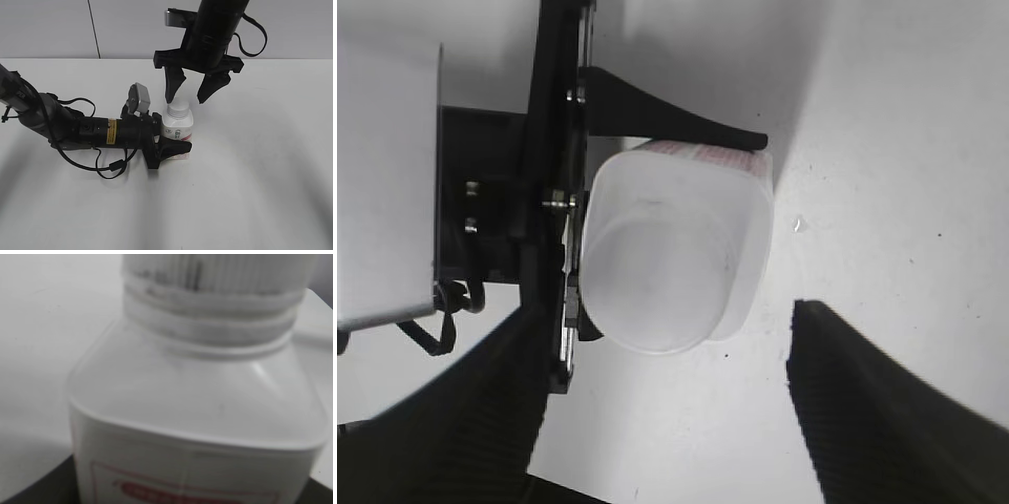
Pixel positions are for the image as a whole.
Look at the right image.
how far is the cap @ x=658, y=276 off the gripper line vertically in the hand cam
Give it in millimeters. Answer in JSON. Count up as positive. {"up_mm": 10}
